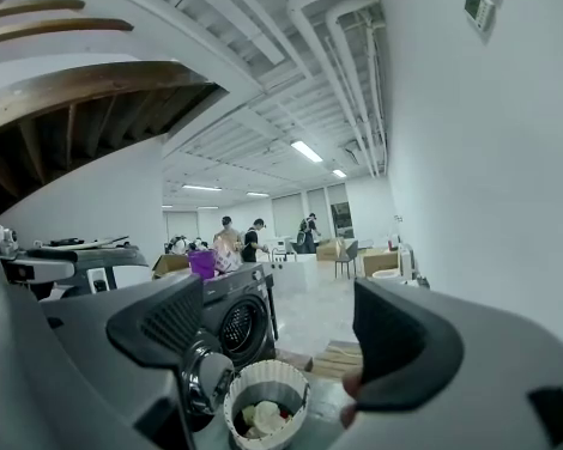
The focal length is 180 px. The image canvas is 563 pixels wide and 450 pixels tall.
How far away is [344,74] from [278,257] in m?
3.718

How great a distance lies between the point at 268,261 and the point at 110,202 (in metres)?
3.316

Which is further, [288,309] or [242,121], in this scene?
[288,309]

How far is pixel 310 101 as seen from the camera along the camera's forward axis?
1.932 meters

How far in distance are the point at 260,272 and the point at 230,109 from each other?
1613mm

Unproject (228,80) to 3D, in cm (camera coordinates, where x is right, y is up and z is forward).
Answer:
(-44.8, 119.2, 117.2)

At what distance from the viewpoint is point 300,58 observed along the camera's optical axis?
94.6 cm

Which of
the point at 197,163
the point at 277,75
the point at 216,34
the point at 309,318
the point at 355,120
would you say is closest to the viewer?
the point at 216,34

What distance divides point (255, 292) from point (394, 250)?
106.97 inches

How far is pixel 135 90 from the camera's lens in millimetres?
681

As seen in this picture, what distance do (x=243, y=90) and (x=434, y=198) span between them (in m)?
1.817

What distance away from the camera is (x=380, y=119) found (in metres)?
1.793

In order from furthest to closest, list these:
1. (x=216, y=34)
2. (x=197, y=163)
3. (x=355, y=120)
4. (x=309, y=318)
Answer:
(x=197, y=163), (x=309, y=318), (x=355, y=120), (x=216, y=34)

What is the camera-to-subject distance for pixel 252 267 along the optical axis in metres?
1.255

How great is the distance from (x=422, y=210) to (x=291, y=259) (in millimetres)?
2852

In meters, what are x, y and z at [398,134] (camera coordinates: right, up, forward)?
(1.391, 1.003, 1.739)

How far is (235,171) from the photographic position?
169.52 inches

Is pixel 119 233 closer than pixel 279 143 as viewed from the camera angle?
Yes

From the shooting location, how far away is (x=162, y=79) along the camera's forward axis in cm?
77.8

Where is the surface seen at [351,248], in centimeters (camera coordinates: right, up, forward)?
(149.3, -52.6, 380.0)

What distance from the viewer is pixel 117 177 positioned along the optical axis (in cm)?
151.7

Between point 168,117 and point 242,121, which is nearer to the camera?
point 168,117

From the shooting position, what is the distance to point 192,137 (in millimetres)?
2022
